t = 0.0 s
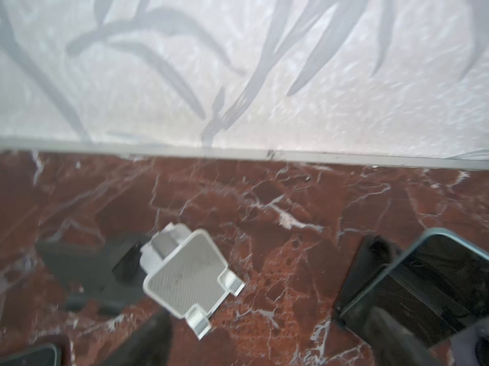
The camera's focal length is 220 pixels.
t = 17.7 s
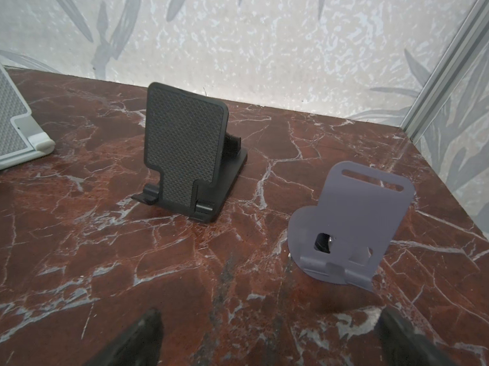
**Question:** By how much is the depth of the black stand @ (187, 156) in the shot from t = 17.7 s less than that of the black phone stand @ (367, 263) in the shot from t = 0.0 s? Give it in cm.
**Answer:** 10.3 centimetres

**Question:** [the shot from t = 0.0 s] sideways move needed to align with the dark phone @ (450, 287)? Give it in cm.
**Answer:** right by 14.5 centimetres

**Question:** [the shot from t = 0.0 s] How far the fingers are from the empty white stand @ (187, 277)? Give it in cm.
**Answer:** around 13.6 centimetres

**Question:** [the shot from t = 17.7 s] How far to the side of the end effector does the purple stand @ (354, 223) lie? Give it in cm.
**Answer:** right by 6.6 centimetres

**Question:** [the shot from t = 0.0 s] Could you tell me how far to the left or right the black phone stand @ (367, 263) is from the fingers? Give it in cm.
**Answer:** right by 13.5 centimetres

